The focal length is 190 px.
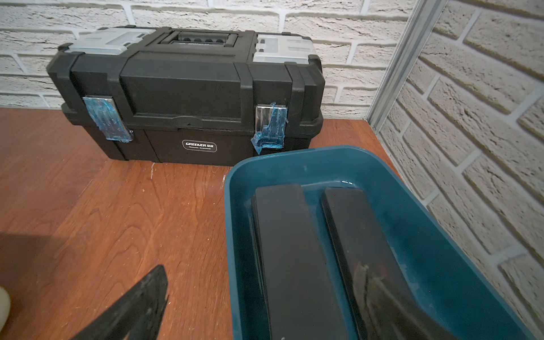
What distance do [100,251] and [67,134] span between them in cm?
31.3

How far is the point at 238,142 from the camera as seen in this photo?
0.316 meters

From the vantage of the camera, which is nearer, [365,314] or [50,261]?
[365,314]

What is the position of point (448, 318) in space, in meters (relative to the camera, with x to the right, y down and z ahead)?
(0.212, 0.160, 0.216)

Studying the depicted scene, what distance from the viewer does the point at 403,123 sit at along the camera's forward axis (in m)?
0.410

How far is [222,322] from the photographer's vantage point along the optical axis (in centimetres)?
21.8

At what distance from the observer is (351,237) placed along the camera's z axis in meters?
0.266

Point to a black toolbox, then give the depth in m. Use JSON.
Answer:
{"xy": [185, 93], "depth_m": 0.259}

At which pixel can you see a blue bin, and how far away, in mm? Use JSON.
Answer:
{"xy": [441, 264], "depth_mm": 228}

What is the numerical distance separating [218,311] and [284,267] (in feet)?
0.301

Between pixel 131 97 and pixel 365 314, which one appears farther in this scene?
pixel 131 97

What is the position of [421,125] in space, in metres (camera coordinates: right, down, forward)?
(0.304, -0.075, 0.364)

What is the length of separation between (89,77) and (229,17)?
0.887ft

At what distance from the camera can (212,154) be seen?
34.3cm

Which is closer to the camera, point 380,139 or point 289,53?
point 289,53

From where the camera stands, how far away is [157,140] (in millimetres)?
322

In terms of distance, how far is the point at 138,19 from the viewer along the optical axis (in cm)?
38.2

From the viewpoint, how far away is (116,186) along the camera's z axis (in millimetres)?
334

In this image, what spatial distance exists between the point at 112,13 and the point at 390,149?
0.650 m
